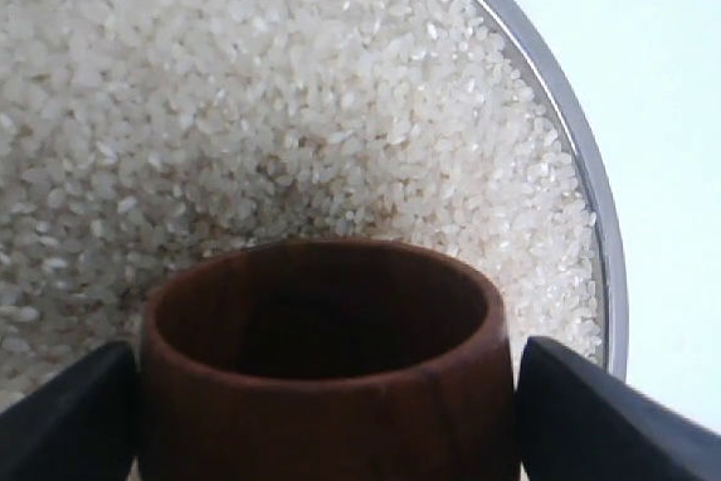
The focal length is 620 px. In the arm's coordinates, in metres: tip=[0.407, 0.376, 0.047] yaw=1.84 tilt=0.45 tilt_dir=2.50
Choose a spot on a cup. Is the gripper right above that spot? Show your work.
Cup: pixel (326, 426)
Going straight down, the gripper lands at: (327, 422)
Offset right in the picture: about -0.014 m
Offset up in the picture: about 0.013 m
Picture right, in the arm's axes = (cos(yaw), sin(yaw)) = (cos(1.84), sin(1.84)) = (-0.266, 0.964)
Picture up, in the arm's axes = (-sin(yaw), cos(yaw)) = (-0.964, -0.266)
Move = offset right * picture right + offset up * picture up = -0.014 * (-0.266, 0.964) + 0.013 * (-0.964, -0.266) = (-0.009, -0.017) m
Target = tip + move = (0.407, 0.376) + (-0.009, -0.017) = (0.398, 0.359) m
Length of the move = sqrt((-0.009)^2 + (-0.017)^2) = 0.019 m
Lined up (within 0.02 m)? 0.019 < 0.02, so yes
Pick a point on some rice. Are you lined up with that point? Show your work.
Rice: pixel (170, 122)
Going straight down, the gripper lands at: (327, 422)
Offset right in the picture: about -0.026 m
Offset up in the picture: about 0.058 m
Picture right, in the arm's axes = (cos(yaw), sin(yaw)) = (cos(1.84), sin(1.84)) = (-0.266, 0.964)
Picture up, in the arm's axes = (-sin(yaw), cos(yaw)) = (-0.964, -0.266)
Move = offset right * picture right + offset up * picture up = -0.026 * (-0.266, 0.964) + 0.058 * (-0.964, -0.266) = (-0.049, -0.040) m
Target = tip + move = (0.407, 0.376) + (-0.049, -0.040) = (0.358, 0.336) m
Length of the move = sqrt((-0.049)^2 + (-0.040)^2) = 0.063 m
Lined up (within 0.02 m)? 0.063 >= 0.02, so no
